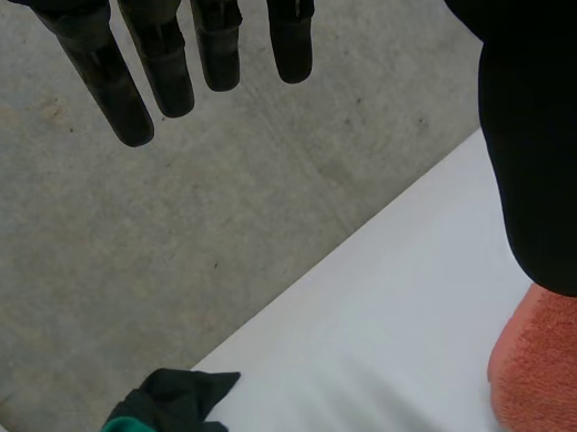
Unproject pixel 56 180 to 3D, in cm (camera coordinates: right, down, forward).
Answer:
(-31.8, -4.9, 60.6)

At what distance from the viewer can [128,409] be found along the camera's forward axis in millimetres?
416

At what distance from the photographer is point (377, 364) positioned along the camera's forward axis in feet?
1.21

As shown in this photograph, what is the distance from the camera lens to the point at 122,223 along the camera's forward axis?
63.0cm

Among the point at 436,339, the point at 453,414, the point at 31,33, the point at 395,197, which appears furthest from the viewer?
the point at 395,197

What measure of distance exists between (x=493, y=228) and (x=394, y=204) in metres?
0.28

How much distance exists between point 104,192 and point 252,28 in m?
0.33

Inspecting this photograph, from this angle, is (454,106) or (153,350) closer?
(153,350)

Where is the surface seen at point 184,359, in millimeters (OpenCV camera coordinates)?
(-158, 220, 660)

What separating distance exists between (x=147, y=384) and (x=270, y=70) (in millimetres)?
475

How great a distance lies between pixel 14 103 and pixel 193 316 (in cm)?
38.0

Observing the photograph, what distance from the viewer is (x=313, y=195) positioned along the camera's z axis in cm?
70.4

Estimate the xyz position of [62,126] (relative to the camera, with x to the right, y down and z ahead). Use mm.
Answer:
(-308, -122, 606)

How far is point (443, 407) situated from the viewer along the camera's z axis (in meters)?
0.28

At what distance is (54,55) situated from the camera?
1.971 feet

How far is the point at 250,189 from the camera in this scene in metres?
0.68

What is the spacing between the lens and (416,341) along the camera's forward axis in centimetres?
36.1

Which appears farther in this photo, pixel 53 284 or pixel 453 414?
pixel 53 284

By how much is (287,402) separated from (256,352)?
6.11 inches

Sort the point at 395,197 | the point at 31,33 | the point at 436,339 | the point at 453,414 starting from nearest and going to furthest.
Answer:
1. the point at 453,414
2. the point at 436,339
3. the point at 31,33
4. the point at 395,197

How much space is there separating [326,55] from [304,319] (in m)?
0.42

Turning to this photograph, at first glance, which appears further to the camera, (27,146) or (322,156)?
(322,156)

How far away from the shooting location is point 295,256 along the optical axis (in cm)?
70.0
